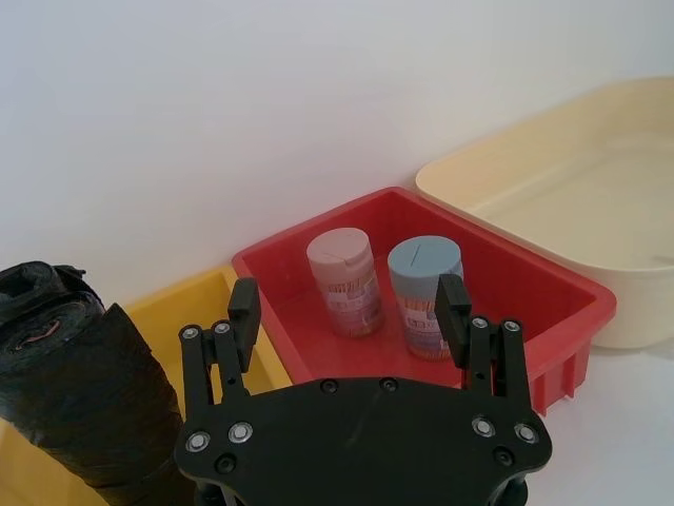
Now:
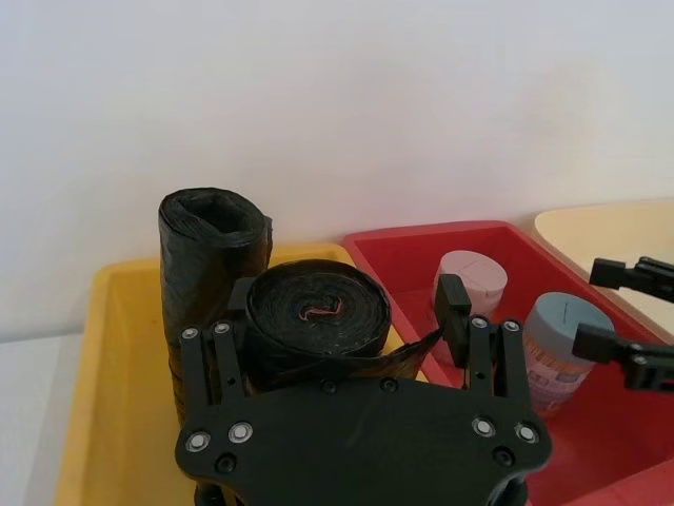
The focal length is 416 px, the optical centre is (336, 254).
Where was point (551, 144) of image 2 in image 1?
[392, 105]
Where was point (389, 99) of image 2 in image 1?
[203, 127]
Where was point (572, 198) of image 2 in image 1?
[448, 143]
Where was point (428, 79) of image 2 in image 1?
[229, 97]
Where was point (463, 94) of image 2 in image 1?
[272, 96]
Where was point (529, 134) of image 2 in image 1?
[362, 104]
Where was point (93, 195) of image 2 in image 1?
out of view
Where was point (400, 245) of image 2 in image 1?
[285, 245]
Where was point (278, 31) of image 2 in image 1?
[69, 112]
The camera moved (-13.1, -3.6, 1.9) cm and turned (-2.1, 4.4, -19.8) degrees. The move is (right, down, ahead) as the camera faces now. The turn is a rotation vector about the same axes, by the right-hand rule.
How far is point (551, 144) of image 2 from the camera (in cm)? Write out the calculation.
Same point in image 1: (392, 105)
Lens distortion: small
Corrected for the turn = (392, 105) rotated by (2.1, -4.4, 19.8) degrees = (411, 112)
Parallax in x = 411 - 551 = -140 px
Pixels from centre = 411 - 336 = 75 px
Depth = (focal length · move right - pixels from centre · move ahead) / parallax = (416 · (-13.1) - 75 · 1.9) / (-140) = (-5449.6 - 142.5) / (-140) = -5592.1 / (-140) = 39.9 cm
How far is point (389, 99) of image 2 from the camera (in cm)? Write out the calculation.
Same point in image 1: (203, 127)
Lens distortion: small
Corrected for the turn = (203, 127) rotated by (2.1, -4.4, 19.8) degrees = (222, 62)
Parallax in x = 222 - 389 = -167 px
Pixels from centre = 222 - 336 = -114 px
Depth = (focal length · move right - pixels from centre · move ahead) / parallax = (416 · (-13.1) - (-114) · 1.9) / (-167) = (-5449.6 - (-216.6)) / (-167) = -5233 / (-167) = 31.3 cm
